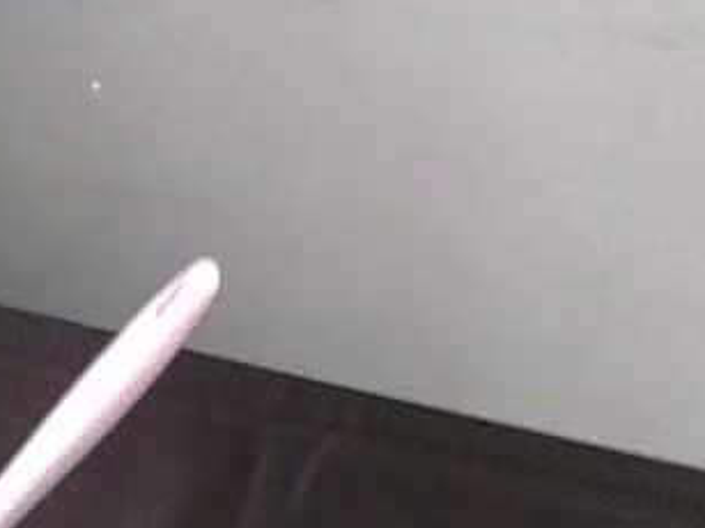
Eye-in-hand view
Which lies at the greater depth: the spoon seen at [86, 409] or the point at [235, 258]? The point at [235, 258].
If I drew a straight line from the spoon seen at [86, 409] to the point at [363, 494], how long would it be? 22.8 cm.
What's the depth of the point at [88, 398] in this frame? 17.2 cm.
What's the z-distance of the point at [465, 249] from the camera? 74.9 cm.
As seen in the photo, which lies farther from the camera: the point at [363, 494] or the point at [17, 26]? The point at [17, 26].
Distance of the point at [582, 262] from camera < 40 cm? No.
